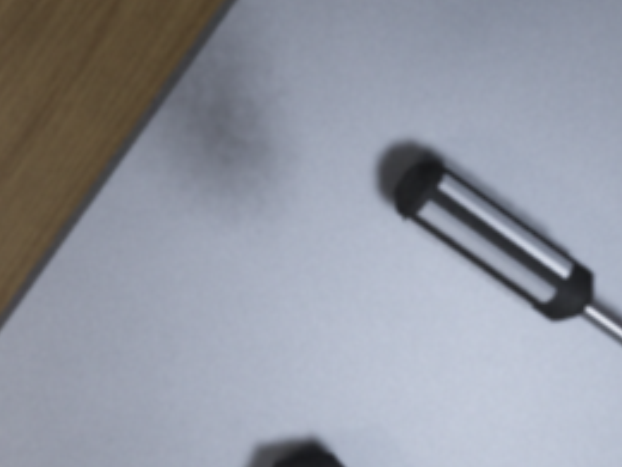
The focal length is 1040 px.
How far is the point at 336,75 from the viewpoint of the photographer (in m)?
0.245

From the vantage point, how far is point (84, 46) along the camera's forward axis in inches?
43.74

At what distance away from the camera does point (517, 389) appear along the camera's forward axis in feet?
0.874

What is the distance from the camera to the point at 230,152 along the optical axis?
245 millimetres

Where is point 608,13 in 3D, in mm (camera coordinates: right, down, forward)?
(67, -50, 250)

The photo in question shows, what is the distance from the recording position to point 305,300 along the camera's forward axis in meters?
0.255

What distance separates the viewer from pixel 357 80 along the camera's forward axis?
24.6 cm

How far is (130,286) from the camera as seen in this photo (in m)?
0.249

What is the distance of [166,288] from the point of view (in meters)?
0.250
